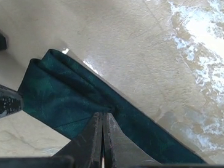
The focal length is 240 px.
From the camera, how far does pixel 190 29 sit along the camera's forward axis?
0.17 metres

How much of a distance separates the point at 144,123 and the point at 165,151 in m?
0.03

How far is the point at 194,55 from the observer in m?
0.17

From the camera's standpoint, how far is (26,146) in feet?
0.70

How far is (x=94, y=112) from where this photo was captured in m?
0.18

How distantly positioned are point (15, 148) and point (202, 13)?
0.622 ft

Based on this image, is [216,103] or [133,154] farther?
[216,103]

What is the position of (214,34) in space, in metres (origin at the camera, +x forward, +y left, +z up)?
(0.165, -0.069, 0.033)

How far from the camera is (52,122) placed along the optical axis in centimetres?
18.8

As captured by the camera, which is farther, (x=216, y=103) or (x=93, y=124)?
(x=216, y=103)

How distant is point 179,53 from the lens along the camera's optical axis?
0.17m

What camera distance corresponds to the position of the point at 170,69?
0.17m

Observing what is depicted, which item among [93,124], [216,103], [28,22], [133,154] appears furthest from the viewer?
[28,22]

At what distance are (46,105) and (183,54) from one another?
0.352ft

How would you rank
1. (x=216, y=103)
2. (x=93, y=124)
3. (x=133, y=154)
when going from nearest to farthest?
1. (x=133, y=154)
2. (x=93, y=124)
3. (x=216, y=103)

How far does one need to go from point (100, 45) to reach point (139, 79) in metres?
0.04

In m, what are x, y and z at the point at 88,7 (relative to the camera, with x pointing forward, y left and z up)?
(0.183, 0.018, 0.058)

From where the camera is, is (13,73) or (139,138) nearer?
(139,138)

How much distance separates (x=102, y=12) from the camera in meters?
0.18

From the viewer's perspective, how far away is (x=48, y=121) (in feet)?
0.62

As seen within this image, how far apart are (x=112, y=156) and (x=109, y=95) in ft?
0.34

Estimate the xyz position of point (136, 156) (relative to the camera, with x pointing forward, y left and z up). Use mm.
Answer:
(83, -8, -25)

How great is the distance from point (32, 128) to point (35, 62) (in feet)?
0.20
